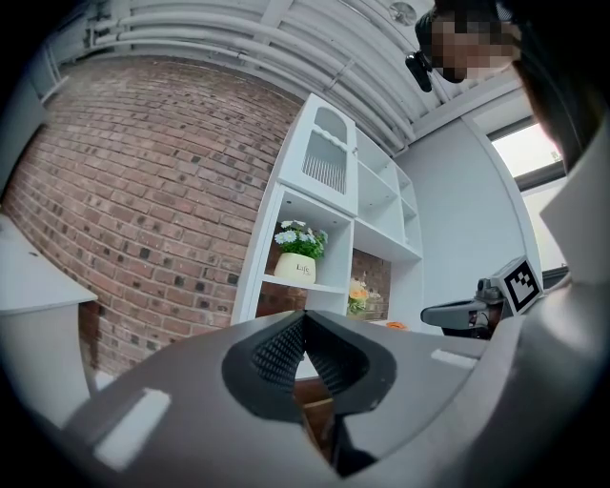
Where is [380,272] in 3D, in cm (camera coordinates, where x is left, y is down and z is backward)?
(-60.1, 24.9, -104.8)

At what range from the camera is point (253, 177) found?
0.670 m

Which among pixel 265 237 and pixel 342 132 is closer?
pixel 265 237

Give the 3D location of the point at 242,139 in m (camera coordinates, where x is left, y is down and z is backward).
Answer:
(0.347, -0.566, -0.671)

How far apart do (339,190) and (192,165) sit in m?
0.669

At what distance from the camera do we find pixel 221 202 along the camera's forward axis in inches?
22.67

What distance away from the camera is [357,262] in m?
0.925

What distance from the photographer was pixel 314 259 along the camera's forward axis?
45.5 centimetres

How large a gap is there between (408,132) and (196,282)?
2019mm

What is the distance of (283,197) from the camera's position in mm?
414

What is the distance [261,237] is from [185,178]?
537 millimetres

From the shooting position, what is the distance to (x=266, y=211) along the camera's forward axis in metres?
0.349

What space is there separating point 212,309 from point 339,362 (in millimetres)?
607

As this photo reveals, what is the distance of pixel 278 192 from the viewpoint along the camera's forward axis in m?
0.374

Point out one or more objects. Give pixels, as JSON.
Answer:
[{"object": "box", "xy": [312, 412]}]

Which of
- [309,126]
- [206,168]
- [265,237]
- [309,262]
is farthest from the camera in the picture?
[206,168]

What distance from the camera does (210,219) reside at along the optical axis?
0.541 meters

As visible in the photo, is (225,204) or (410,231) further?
(410,231)
